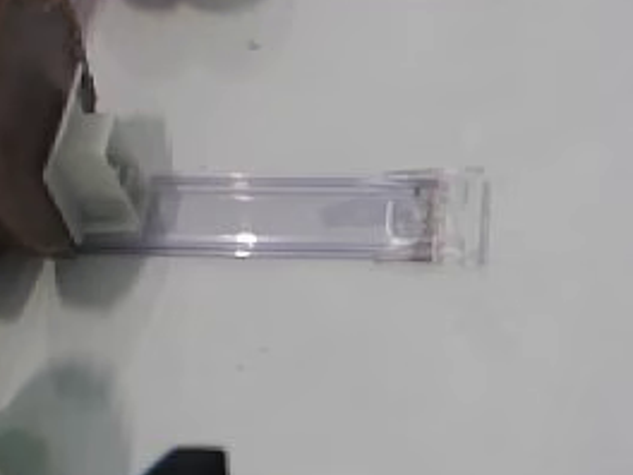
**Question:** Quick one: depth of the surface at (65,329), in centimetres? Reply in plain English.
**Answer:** The surface at (65,329) has a depth from the camera of 39.6 centimetres.

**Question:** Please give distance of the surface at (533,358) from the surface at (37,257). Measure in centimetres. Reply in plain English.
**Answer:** The direct distance between the surface at (533,358) and the surface at (37,257) works out to 17.4 centimetres.

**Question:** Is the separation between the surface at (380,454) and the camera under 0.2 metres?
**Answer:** No.

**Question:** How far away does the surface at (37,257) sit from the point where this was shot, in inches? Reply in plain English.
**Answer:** The surface at (37,257) is at a depth of 16.4 inches.

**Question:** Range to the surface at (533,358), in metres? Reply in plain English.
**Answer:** From the viewpoint of this photo, the surface at (533,358) is 0.366 metres away.

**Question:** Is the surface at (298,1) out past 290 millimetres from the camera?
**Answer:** Yes.

